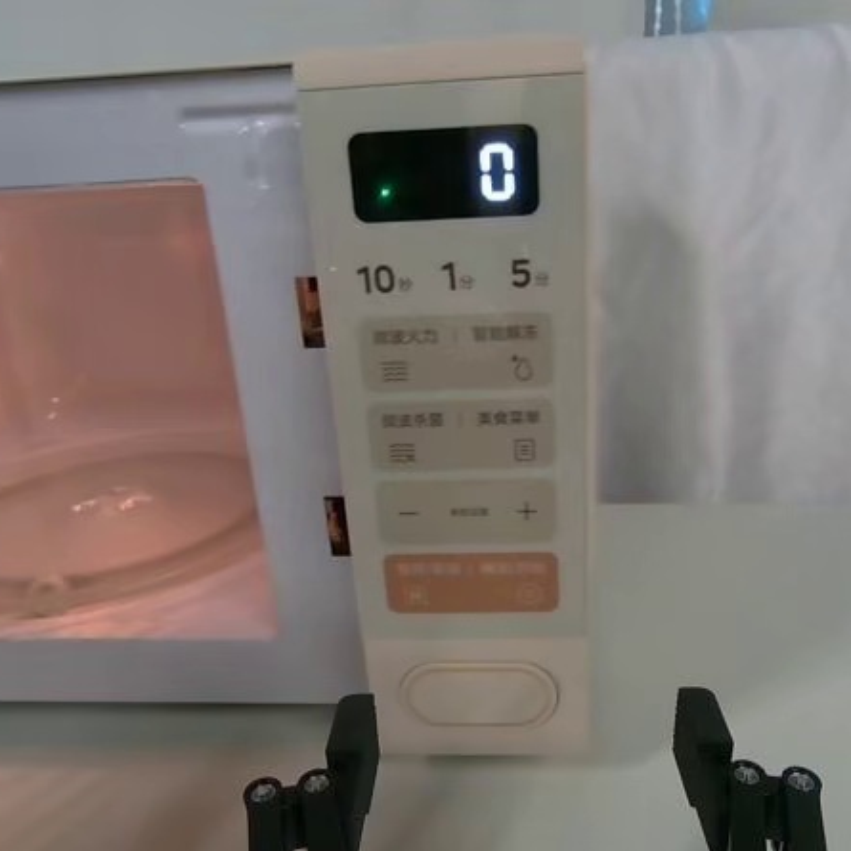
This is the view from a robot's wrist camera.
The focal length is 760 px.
Prompt: The plain cream button: how long? Report lengths in millimeters. Tell me briefly.
Response: Probably 56 mm.

Prompt: What distance is there between the orange key at pixel (469, 584) and the plain cream button at pixel (482, 695)? Report lengths in millimeters. Tell me briefly.
Response: 47 mm or so.

